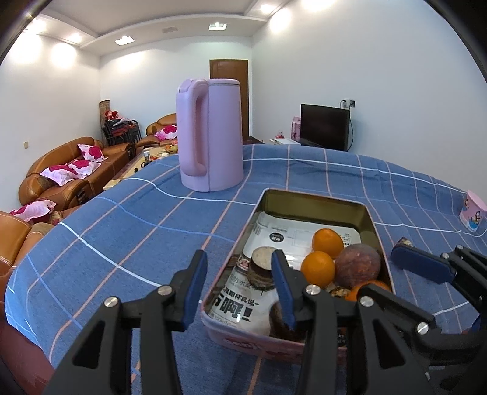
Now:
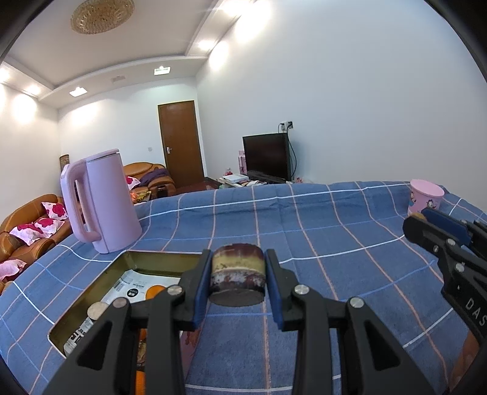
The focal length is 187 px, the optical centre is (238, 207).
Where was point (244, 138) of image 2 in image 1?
[303, 106]
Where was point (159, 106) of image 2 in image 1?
[211, 61]
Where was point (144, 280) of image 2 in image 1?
[283, 224]
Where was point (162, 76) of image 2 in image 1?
[216, 32]
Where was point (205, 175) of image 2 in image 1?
[250, 135]
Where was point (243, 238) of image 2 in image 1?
[358, 199]
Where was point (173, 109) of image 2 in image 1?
[225, 65]
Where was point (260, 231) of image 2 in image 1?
[368, 195]
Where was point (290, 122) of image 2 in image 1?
[352, 101]
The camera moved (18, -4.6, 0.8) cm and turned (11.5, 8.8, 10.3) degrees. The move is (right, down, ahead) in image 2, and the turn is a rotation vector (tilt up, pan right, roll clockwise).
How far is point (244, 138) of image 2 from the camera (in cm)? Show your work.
In image 1: (303, 106)
Lens distortion: too large to triangulate
Depth ≈ 208.9 cm
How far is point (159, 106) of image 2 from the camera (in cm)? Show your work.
In image 1: (211, 61)
Lens distortion: too large to triangulate
Depth ≈ 355.6 cm
